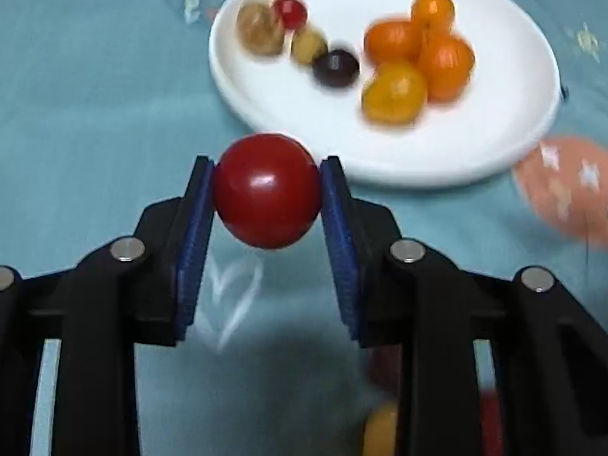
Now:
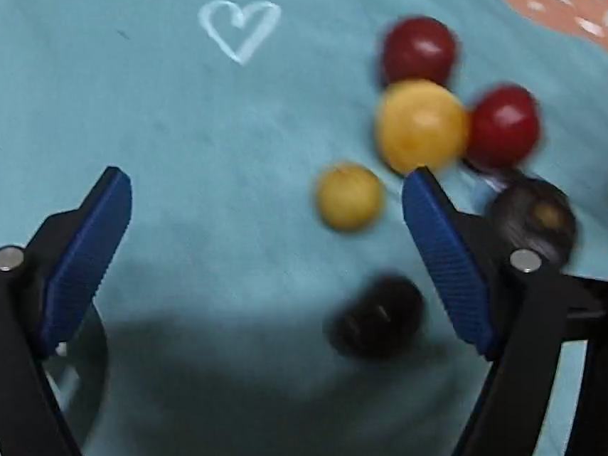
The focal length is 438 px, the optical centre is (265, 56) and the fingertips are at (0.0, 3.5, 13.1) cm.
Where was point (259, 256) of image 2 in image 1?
out of view
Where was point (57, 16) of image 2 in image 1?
[20, 260]
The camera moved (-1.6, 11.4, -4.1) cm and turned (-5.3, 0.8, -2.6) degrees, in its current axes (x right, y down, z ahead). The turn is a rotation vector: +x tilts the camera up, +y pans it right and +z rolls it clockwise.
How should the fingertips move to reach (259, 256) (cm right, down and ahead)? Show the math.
In image 1: out of view, so can't triangulate
Depth by eye ≈ 14.9 cm
Right of the camera ≈ -0.2 cm
Down from the camera ≈ 7.3 cm
From the fingertips = (right, down, depth) − fingertips = (-0.2, 7.3, 14.9) − (0.0, 3.5, 13.1) = (-0.2, 3.8, 1.8) cm
Between the fingers? no
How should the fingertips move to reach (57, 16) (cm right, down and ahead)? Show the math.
In image 1: (20, 260)
Lens distortion: too large to triangulate
Depth by eye ≈ 24.5 cm
Right of the camera ≈ -12.7 cm
Down from the camera ≈ -2.4 cm
From the fingertips = (right, down, depth) − fingertips = (-12.7, -2.4, 24.5) − (0.0, 3.5, 13.1) = (-12.7, -5.9, 11.4) cm
Between the fingers? no
